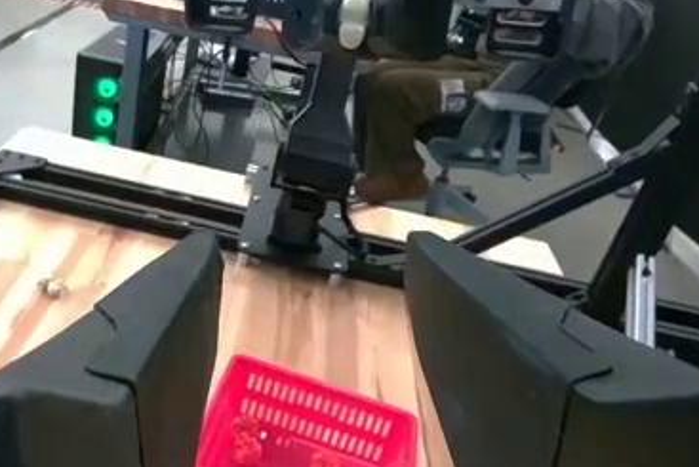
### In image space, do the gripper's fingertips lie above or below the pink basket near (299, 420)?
The gripper's fingertips appear above the pink basket near (299, 420) in the picture.

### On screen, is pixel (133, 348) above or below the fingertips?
Pixel (133, 348) appears below the fingertips in the picture.

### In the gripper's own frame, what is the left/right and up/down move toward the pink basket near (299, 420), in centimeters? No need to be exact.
It's 2 cm right and 31 cm down.

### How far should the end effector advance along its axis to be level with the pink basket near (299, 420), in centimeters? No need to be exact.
Around 30 cm to go.

